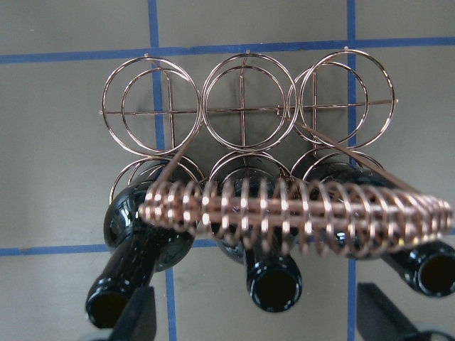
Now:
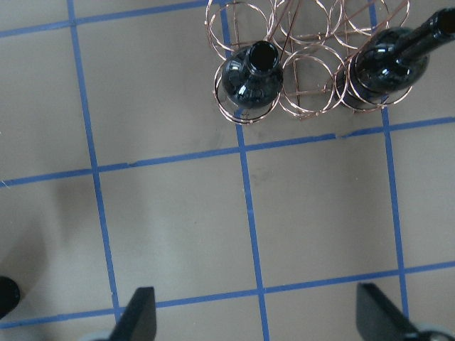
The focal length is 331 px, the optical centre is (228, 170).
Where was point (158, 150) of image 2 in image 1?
[59, 238]
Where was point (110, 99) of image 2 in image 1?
out of view
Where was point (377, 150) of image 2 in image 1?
[337, 261]
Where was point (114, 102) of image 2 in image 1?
[4, 172]
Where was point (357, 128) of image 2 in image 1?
hidden
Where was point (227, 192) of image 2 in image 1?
hidden
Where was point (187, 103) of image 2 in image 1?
[99, 182]
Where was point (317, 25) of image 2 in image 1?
[277, 97]
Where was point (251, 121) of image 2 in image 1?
hidden
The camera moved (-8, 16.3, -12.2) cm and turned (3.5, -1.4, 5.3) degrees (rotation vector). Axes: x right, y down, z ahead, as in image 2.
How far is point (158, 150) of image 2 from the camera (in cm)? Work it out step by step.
Same point in image 1: (59, 238)
Lens distortion: small
Corrected for the turn = (59, 238) rotated by (-3.5, 1.4, -5.3) degrees = (74, 274)
Disparity in y = 274 - 150 = 124 px
Pixels from centre = 274 - 170 = 104 px
Depth = (focal length × move down - pixels from centre × move ahead) / disparity = (331 × 16.3 - 104 × (-12.2)) / 124 = (5395.3 - (-1268.8)) / 124 = 6664.1 / 124 = 53.7 cm
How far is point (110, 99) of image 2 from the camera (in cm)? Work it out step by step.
Same point in image 1: out of view, so can't triangulate
Depth by eye ≈ 53.7 cm
